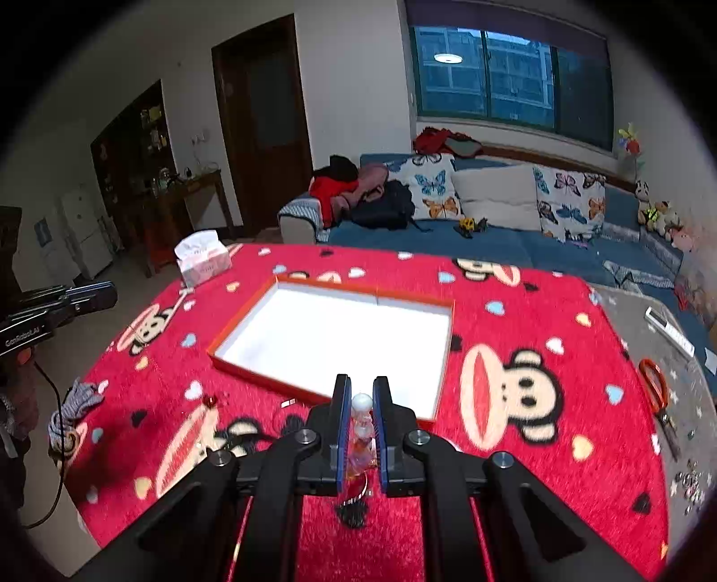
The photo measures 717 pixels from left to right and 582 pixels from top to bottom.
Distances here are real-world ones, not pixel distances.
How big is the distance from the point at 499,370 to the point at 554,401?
0.084 meters

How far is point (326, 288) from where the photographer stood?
43.7cm

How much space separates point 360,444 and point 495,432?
0.198 m

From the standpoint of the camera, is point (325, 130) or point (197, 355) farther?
point (325, 130)

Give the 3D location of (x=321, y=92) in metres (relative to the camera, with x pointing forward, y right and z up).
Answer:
(1.583, -0.280, 1.635)

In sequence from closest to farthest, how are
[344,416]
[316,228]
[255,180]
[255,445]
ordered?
[344,416] → [255,445] → [316,228] → [255,180]

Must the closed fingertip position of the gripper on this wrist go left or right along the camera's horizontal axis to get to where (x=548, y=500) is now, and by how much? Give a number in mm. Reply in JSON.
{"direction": "right", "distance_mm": 46}

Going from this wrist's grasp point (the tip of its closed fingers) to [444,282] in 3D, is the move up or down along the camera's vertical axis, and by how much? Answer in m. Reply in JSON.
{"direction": "up", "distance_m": 0.084}

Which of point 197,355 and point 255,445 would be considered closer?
point 255,445

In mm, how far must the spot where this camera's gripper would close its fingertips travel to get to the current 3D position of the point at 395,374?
197

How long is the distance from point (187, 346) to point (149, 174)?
3575 millimetres

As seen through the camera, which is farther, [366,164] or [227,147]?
[227,147]

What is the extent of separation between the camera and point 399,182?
1.516 m

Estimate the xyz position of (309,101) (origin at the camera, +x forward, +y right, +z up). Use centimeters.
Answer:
(164.3, -37.7, 159.6)

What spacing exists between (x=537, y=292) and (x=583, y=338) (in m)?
0.126

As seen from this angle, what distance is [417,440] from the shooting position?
7.7 cm

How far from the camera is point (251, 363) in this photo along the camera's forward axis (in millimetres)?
346

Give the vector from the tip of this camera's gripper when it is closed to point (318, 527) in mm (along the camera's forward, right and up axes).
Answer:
(56, -37, -155)

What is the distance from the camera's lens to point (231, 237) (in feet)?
8.598

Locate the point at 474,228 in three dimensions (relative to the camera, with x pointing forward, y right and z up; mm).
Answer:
(1392, 639, 449)

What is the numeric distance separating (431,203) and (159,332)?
1.566 m

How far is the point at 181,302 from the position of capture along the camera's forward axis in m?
0.490

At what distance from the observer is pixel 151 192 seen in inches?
75.03

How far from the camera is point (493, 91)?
1700 mm

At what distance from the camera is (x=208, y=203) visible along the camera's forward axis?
2.453 meters

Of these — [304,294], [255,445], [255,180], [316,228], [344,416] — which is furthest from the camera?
[255,180]

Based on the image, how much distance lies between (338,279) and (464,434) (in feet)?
1.116
